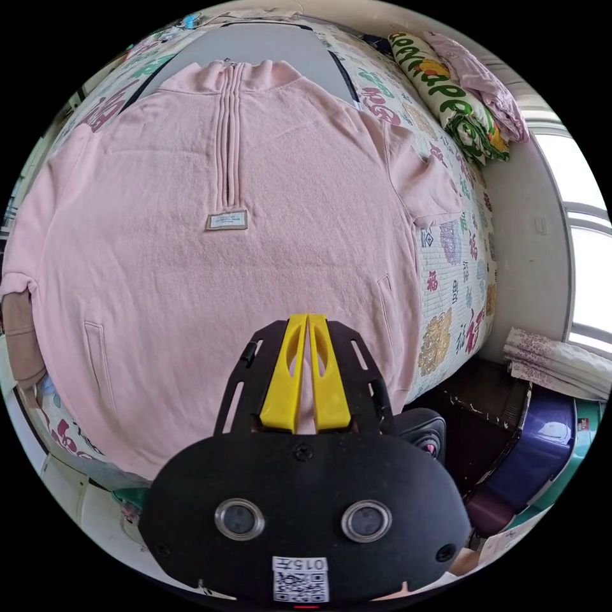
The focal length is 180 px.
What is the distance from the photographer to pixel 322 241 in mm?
190

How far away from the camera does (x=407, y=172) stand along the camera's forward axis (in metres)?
0.243

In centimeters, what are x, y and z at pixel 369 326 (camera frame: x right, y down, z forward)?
(8.0, 1.7, 22.9)

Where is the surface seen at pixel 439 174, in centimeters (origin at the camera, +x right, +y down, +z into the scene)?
(35.3, -37.3, 31.6)

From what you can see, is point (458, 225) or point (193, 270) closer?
point (193, 270)

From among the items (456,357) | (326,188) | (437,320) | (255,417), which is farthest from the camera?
(456,357)

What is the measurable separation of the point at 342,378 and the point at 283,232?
0.150 m

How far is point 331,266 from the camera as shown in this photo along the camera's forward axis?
198mm

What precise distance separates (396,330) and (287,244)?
197mm

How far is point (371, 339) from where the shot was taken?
0.769 feet

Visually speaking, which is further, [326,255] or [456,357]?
[456,357]

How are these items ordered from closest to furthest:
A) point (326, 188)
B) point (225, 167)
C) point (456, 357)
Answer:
point (225, 167) → point (326, 188) → point (456, 357)

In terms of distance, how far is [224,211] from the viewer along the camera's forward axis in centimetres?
14.6

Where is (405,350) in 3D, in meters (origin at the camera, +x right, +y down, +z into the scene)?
(0.170, 0.066, 0.286)

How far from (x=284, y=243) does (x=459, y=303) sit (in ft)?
1.665

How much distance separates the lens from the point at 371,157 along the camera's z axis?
0.201 metres

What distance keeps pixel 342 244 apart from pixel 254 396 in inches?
7.31

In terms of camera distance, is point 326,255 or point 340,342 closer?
point 340,342

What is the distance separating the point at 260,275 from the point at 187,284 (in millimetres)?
73

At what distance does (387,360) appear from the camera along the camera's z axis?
9.65 inches

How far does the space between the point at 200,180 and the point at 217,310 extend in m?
0.134

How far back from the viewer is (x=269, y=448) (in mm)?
47

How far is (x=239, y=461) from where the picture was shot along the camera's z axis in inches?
1.65
